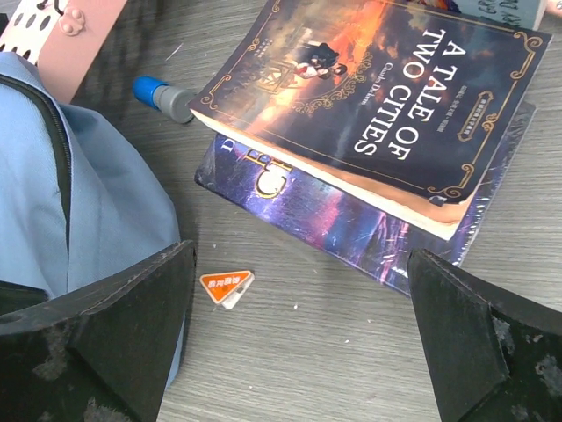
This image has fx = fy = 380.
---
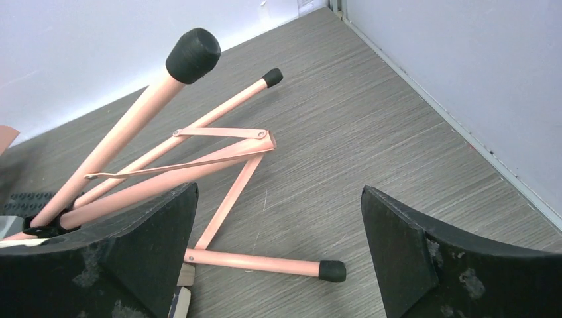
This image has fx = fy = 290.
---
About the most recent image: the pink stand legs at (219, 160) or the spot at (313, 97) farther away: the spot at (313, 97)
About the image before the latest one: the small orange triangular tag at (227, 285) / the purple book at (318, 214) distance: 5 in
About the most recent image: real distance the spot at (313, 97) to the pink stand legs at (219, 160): 8 in
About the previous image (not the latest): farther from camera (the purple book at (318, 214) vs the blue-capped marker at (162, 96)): the blue-capped marker
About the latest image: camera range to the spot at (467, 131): 13 in
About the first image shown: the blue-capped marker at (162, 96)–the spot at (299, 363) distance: 11 in
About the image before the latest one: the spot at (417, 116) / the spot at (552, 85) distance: 4 in
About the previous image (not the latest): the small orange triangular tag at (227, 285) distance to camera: 13 in
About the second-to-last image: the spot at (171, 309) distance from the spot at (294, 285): 8 in
